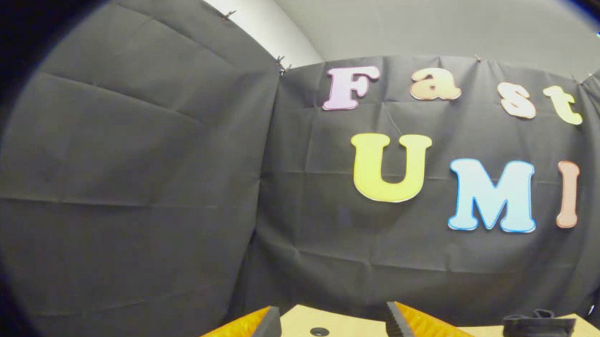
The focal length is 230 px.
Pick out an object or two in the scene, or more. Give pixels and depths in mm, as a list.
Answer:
- booth wall [161, 192]: 933 mm

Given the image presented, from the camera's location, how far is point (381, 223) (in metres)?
0.979

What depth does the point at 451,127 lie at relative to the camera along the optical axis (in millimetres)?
945

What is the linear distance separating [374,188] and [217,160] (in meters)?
0.875

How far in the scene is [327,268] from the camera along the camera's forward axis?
104.9 cm

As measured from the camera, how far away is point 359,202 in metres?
1.073

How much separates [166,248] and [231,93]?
107.5 cm

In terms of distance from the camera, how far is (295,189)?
1.325 metres

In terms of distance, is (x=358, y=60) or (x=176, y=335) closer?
(x=176, y=335)

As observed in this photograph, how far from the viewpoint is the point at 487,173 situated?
0.788 metres

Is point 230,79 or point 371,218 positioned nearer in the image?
point 371,218

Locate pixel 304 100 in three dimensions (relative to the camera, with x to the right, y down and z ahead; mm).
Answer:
(20, -536, 1519)

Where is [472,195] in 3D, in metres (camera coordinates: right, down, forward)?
(0.757, 0.105, 0.797)

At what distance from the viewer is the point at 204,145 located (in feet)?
3.897

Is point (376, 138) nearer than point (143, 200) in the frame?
No

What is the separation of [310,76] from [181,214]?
1.330 meters

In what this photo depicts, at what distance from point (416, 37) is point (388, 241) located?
320.0 centimetres

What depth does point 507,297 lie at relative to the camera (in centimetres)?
52.4
